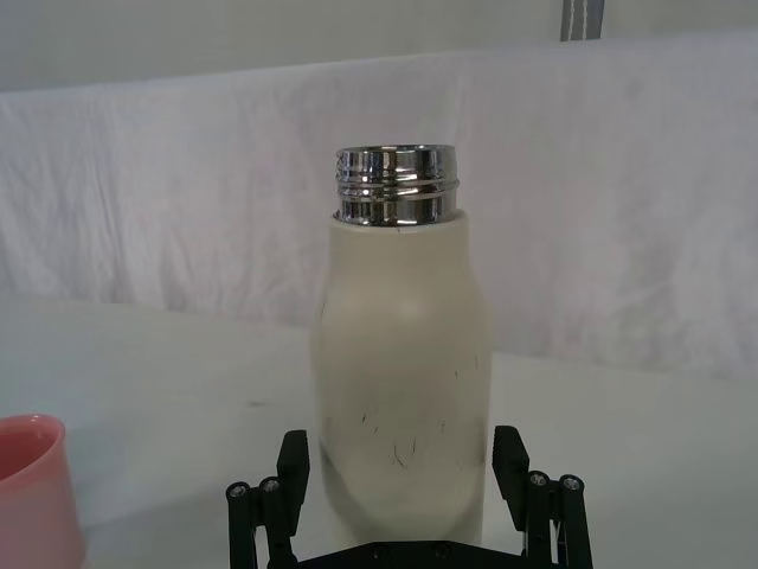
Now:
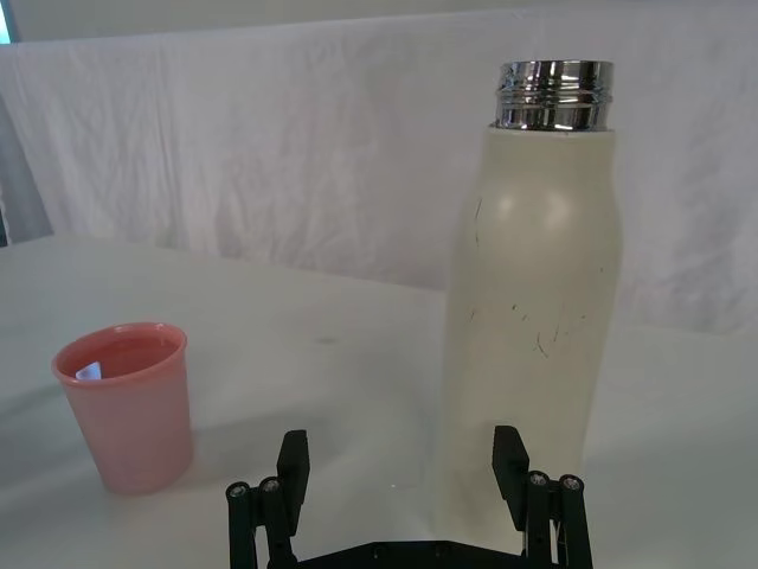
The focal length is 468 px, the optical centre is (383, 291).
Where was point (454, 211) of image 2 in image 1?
hidden
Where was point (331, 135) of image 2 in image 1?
[269, 183]
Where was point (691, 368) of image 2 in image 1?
[634, 413]
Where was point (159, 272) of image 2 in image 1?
[96, 330]
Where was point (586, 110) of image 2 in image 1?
[429, 201]
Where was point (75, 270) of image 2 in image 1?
[5, 333]
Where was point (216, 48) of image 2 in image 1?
[150, 99]
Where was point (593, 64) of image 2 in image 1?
[429, 153]
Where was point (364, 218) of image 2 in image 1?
[308, 265]
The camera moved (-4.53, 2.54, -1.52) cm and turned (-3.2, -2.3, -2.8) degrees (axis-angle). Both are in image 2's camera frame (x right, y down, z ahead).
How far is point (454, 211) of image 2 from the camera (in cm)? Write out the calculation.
Same point in image 1: hidden, so can't triangulate
Depth by eye ≈ 57.9 cm
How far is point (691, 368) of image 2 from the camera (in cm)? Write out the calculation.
Same point in image 1: (634, 413)
Lens distortion: small
With the camera's turn undone = (634, 413) rotated by (3.2, 2.3, 2.8) degrees = (649, 400)
Disparity in x = 649 - 691 = -42 px
Pixels from centre = 649 - 383 = 266 px
Depth = (focal length * move right - pixels from centre * move ahead) / disparity = (468 * (-4.53) - 266 * (-1.52)) / (-42) = (-2120.04 - (-404.32)) / (-42) = -1715.72 / (-42) = 40.9 cm
